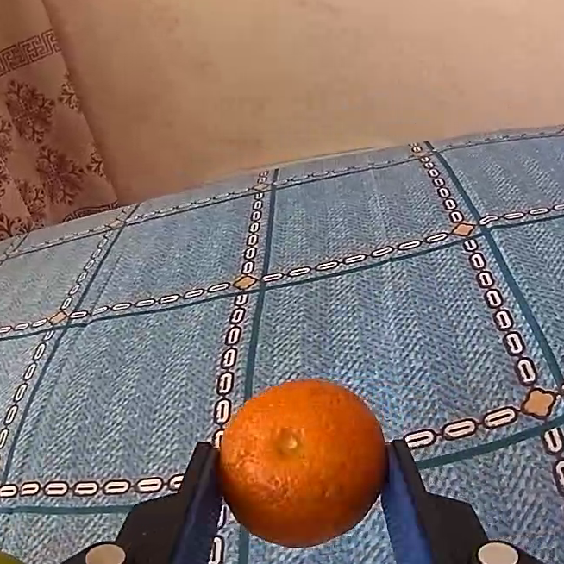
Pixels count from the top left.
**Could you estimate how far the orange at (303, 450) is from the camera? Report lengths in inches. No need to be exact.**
4 inches

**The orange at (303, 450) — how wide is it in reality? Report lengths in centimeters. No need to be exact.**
4 centimeters

